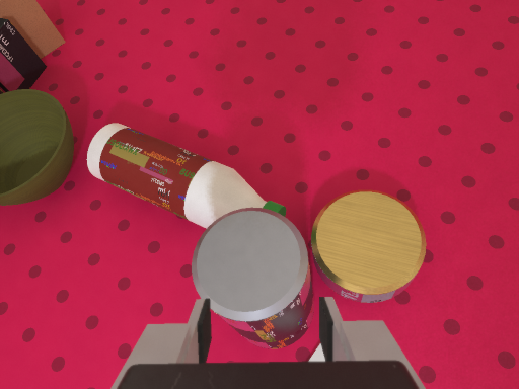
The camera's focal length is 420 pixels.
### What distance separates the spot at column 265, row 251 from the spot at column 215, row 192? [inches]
4 inches

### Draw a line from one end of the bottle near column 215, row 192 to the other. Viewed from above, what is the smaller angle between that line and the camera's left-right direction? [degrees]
28°

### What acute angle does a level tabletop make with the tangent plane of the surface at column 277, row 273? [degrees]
0°

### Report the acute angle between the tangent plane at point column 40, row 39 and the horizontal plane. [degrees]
90°

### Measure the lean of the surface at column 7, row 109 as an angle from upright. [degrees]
18°

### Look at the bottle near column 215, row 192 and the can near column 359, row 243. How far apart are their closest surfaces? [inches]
1 inch

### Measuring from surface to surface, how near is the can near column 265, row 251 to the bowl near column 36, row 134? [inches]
7 inches

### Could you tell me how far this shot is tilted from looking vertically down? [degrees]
28°

